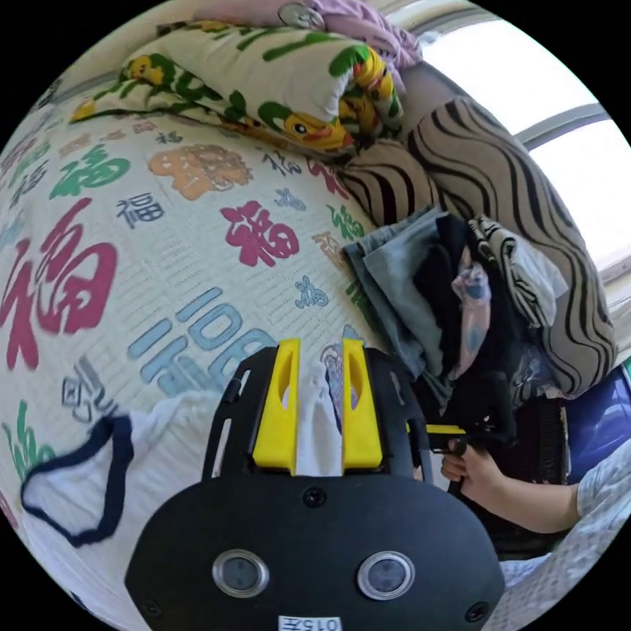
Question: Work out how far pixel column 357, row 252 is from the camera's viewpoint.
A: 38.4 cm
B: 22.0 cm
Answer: A: 38.4 cm

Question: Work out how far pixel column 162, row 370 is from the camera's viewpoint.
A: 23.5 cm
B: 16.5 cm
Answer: B: 16.5 cm

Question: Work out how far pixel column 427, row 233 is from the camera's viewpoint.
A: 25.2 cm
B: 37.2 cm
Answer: B: 37.2 cm

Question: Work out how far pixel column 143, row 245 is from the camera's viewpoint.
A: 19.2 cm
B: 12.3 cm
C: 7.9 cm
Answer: A: 19.2 cm

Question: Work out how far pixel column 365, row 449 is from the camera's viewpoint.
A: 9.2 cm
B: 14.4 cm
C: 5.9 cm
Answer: C: 5.9 cm

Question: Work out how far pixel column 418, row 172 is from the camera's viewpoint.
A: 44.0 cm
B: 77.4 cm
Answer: A: 44.0 cm

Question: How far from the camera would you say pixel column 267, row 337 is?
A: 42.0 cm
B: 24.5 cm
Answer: B: 24.5 cm

